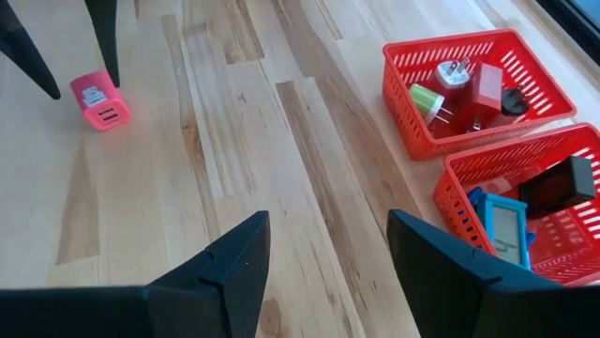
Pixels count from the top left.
Question: What is the position of the pale pink plug in inches, measured from the camera along the axes x right, y down, z forward?
Answer: (-7.1, -2.0, 10.8)

